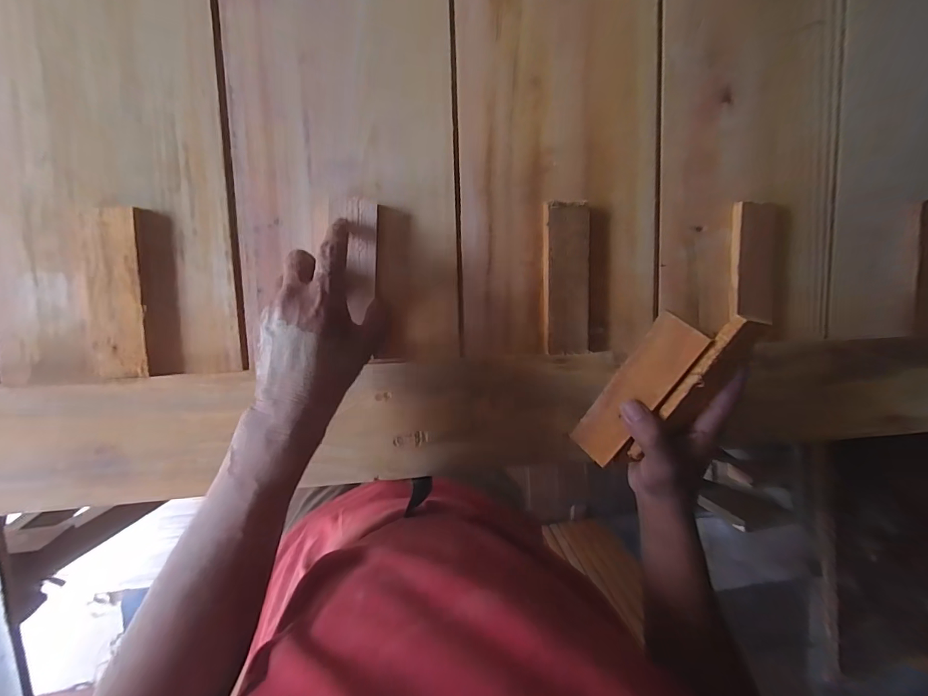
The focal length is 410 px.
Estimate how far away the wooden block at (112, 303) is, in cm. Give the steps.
Edge pixels: (110, 207), (120, 379)
Physical size ≈ 15.5 cm
Size in the image = √((120 − 110)² + (379 − 207)²) = 172 px
Distance from the camera = focal length × physical size ÷ size in the image = 410 × 15.5 ÷ 172 = 36.9 cm
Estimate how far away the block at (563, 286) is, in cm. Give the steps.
Edge pixels: (566, 201), (566, 354)
Physical size ≈ 15.6 cm
Size in the image = 354 − 201 = 153 px
Distance from the camera = focal length × physical size ÷ size in the image = 410 × 15.6 ÷ 153 = 41.8 cm
